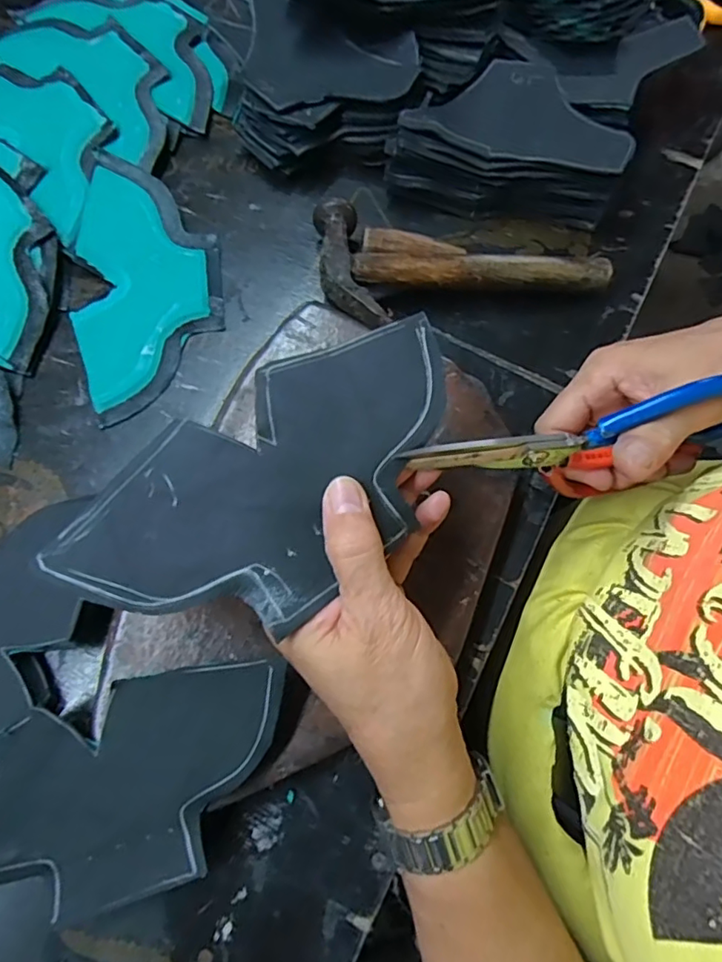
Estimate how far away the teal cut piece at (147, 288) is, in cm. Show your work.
Edge pixels: (106, 152), (106, 426)
Physical size ≈ 18.2 cm
Size in pixels = 426 - 152 = 274 px
Focal length ≈ 550 px
Distance from the camera = focal length × physical size / size in pixels = 550 × 18.2 / 274 = 36.5 cm
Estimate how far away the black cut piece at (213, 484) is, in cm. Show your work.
Edge pixels: (87, 599), (423, 314)
Physical size ≈ 18.2 cm
Size in pixels = √((423 - 87)² + (599 - 314)²) = 441 px
Distance from the camera = focal length × physical size / size in pixels = 550 × 18.2 / 441 = 22.7 cm
